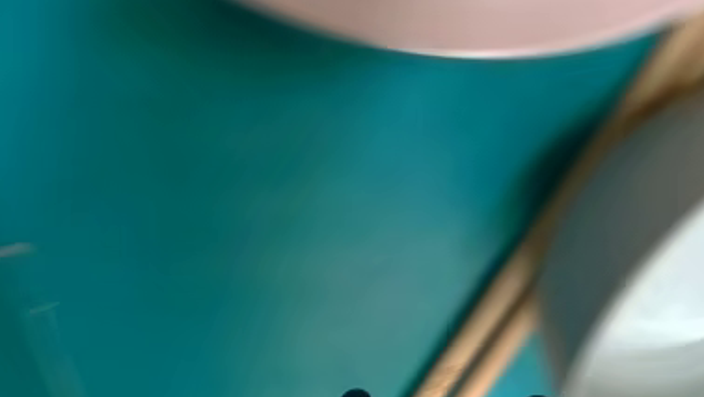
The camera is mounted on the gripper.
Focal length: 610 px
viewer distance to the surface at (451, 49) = 119 millimeters
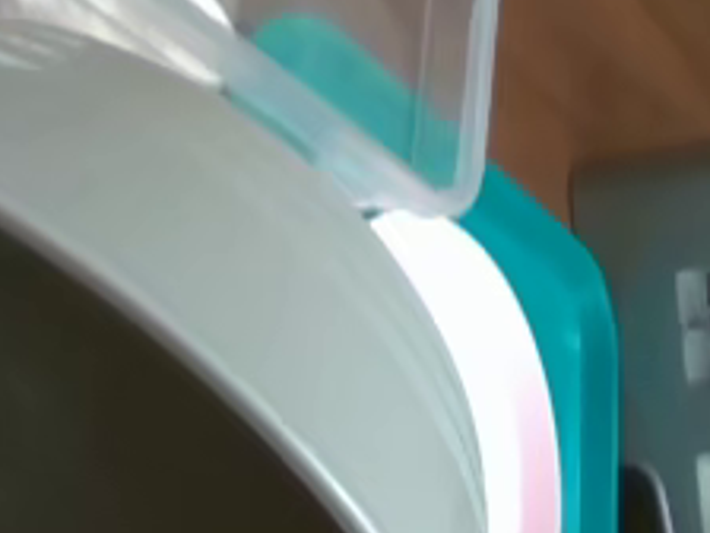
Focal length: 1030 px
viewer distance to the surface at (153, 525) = 141 millimeters
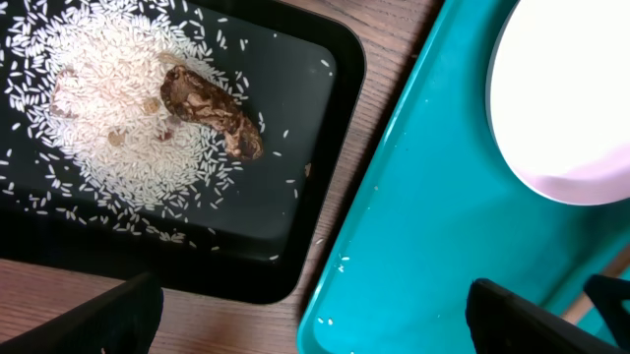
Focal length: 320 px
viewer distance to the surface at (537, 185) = 244 millimeters
